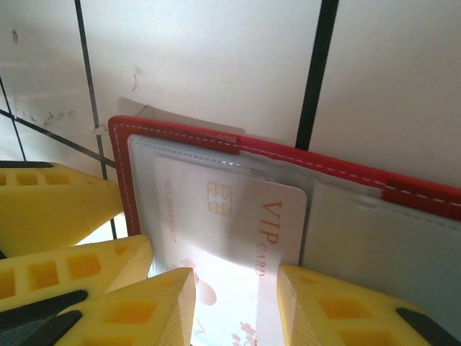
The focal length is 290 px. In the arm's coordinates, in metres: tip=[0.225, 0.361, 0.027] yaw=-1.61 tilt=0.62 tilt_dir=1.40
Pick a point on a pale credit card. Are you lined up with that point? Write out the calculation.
Pale credit card: pixel (231, 226)
Where the gripper would land if lowered vertically: (247, 269)
Error right in the image ≈ -0.007 m
Error up in the image ≈ 0.016 m
Image right, in the arm's axes = (cos(yaw), sin(yaw)) = (cos(-1.61), sin(-1.61)) = (-0.039, -0.999)
Image up, in the arm's axes = (-sin(yaw), cos(yaw)) = (0.999, -0.039)
Move = error right × image right + error up × image up = -0.007 × (-0.039, -0.999) + 0.016 × (0.999, -0.039) = (0.016, 0.006) m
New position = tip + move = (0.225, 0.361) + (0.016, 0.006) = (0.241, 0.367) m
Distance to move = √(0.016² + 0.006²) = 0.017 m
Lined up (within 0.02 m)? 0.017 < 0.02, so yes
